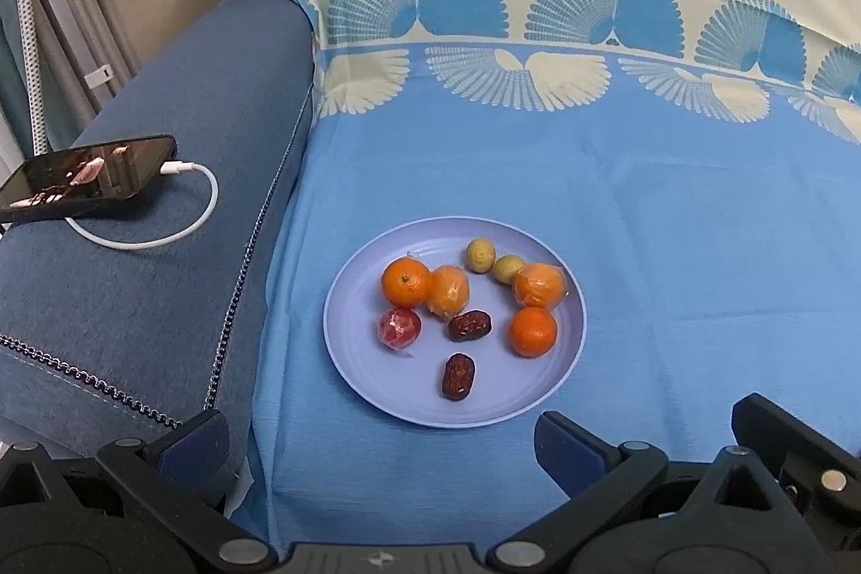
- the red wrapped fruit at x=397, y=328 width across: 0.034 m
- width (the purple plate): 0.202 m
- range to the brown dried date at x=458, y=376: 0.324 m
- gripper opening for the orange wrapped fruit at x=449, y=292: 0.031 m
